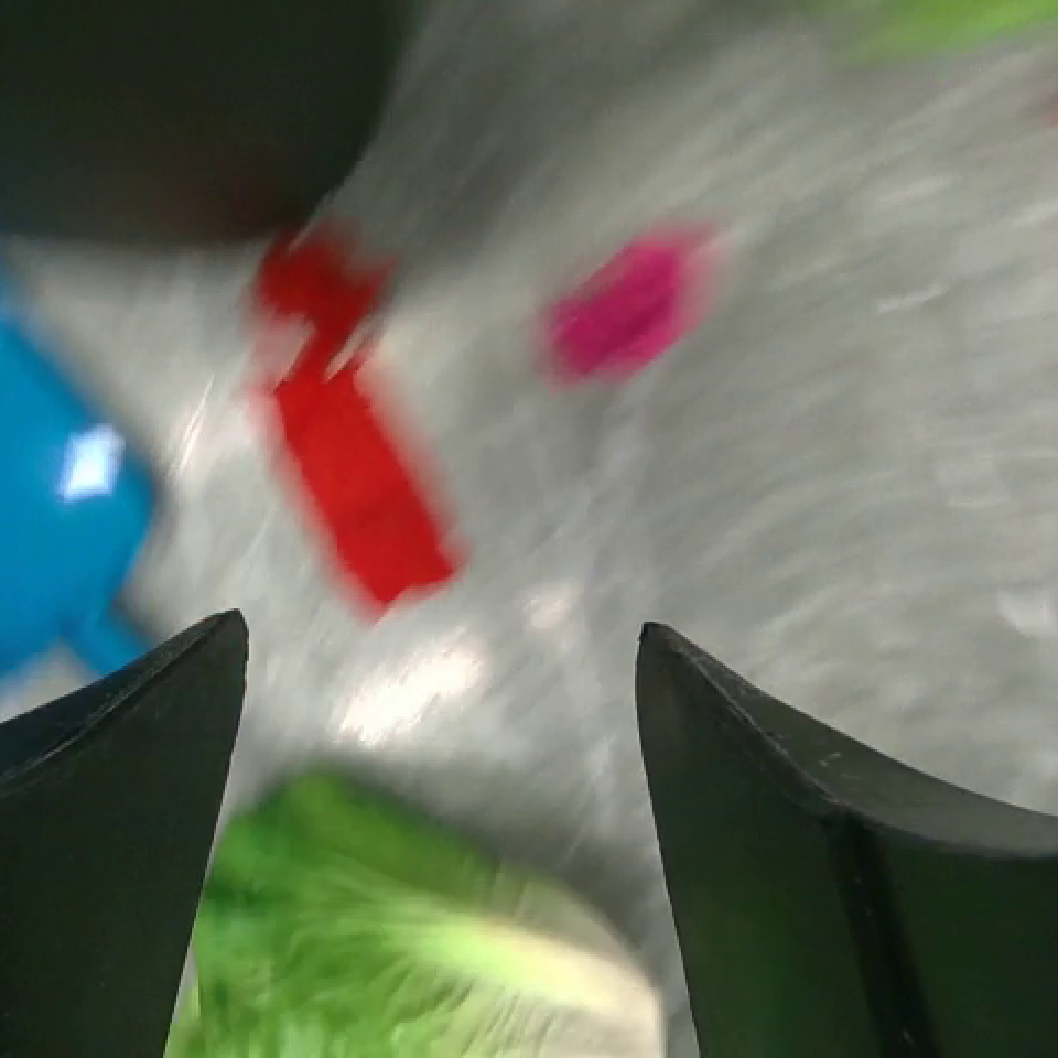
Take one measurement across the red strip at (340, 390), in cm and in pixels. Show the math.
Real span ≈ 14.0 cm
Opposite edges: (301, 239), (394, 600)
Span in pixels = √((394 − 301)² + (600 − 239)²) = 373 px
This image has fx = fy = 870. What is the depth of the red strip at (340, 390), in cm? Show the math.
Distance = focal length × real span ÷ span in pixels = 870 × 14.0 ÷ 373 = 32.7 cm
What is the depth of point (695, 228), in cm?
32.2
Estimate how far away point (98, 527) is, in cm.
32.9
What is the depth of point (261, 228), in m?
0.297
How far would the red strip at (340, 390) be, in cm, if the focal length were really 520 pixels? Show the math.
Distance = focal length × real span ÷ span in pixels = 520 × 14.0 ÷ 373 = 19.5 cm
